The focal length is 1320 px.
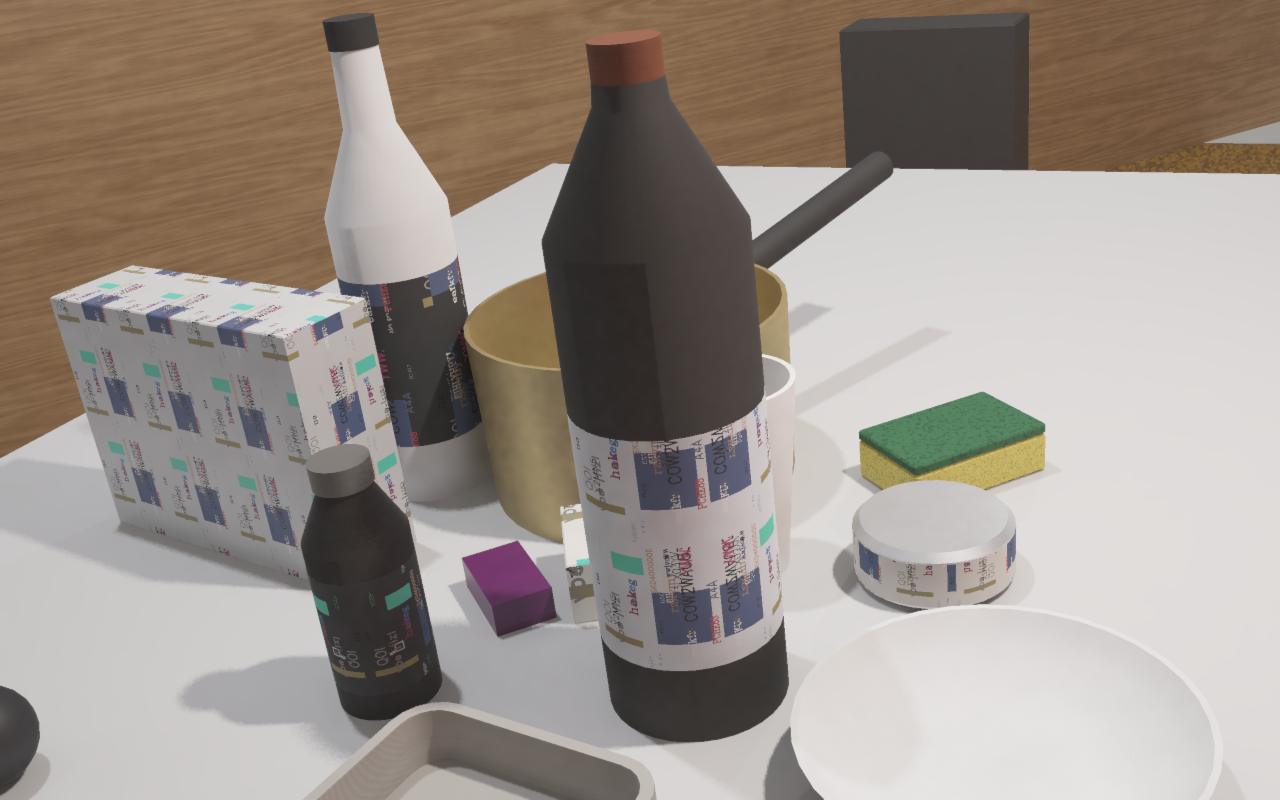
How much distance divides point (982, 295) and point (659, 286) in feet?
2.043

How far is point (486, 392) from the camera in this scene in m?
0.781

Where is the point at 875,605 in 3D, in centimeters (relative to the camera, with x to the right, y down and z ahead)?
(12.3, 10.8, 69.0)

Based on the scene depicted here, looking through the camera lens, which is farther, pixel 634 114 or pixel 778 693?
pixel 778 693

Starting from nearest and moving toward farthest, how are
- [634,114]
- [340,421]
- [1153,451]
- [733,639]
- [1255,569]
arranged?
[634,114], [733,639], [1255,569], [340,421], [1153,451]

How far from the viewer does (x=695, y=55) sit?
3.686m

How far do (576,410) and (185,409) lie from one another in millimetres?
326

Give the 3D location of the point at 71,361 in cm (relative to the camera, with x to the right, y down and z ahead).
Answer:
(-35.8, -2.4, 83.0)

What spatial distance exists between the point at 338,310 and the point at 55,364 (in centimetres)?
276.3

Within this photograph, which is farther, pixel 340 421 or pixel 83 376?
pixel 83 376

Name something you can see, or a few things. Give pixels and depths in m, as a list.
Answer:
- bottle (367, 589): 0.619 m

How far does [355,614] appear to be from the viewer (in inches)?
24.53

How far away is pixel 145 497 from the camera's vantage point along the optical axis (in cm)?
84.7

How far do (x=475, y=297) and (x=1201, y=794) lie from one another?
0.842 m

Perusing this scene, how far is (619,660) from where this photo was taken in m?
0.607

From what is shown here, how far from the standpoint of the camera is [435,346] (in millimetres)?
817

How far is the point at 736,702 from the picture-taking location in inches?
23.66

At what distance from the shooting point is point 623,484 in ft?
1.826
